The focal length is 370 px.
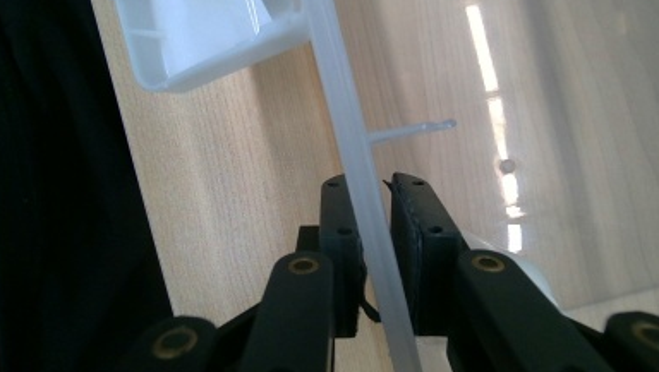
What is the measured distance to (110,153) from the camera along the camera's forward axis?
213 millimetres

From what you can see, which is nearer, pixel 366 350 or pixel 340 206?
pixel 340 206

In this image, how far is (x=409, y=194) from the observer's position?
8.7 cm

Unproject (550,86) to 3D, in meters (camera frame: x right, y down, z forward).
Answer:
(0.097, -0.044, 0.160)

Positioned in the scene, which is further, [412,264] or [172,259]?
[172,259]

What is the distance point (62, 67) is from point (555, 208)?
0.260 metres

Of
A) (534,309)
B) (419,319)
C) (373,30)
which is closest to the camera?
(534,309)

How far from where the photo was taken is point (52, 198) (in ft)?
0.644

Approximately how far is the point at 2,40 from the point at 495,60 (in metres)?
0.242

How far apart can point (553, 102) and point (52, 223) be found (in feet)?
0.822

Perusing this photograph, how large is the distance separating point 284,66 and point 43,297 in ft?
0.554

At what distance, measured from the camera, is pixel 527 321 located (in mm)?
52

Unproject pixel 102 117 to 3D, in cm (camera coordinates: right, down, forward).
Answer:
(-12.8, -3.9, 21.2)

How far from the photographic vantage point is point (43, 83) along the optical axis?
7.83 inches

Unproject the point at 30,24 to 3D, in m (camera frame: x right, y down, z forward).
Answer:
(-0.159, -0.086, 0.200)

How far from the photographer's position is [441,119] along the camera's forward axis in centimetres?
16.0

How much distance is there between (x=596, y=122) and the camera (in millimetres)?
161

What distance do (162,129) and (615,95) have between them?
198mm

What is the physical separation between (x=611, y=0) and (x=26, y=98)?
0.928 feet

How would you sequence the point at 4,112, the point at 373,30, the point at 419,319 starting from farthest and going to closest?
1. the point at 4,112
2. the point at 373,30
3. the point at 419,319

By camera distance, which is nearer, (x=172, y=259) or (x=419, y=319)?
(x=419, y=319)

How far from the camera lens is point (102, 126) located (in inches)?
8.35

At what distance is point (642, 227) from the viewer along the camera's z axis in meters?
0.164
